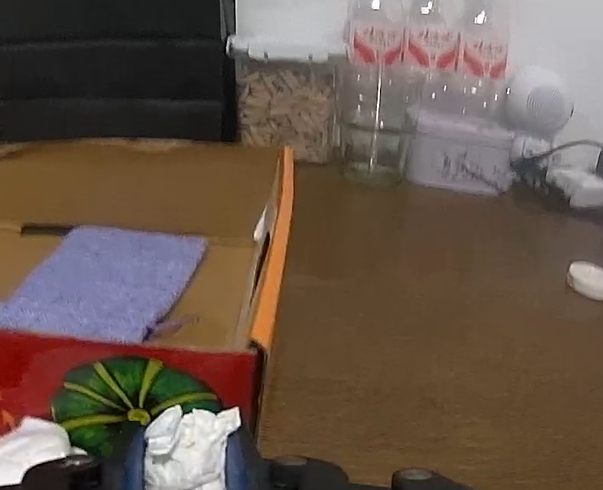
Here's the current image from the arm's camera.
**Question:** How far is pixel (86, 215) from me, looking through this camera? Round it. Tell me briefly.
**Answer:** Relative to the camera, pixel (86, 215) sits at a depth of 39 cm.

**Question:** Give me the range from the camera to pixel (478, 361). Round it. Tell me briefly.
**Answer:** Seen from the camera, pixel (478, 361) lies at a depth of 30 cm.

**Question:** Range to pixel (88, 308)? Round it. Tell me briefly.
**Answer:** Pixel (88, 308) has a depth from the camera of 29 cm.

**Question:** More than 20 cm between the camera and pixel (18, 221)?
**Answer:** Yes.

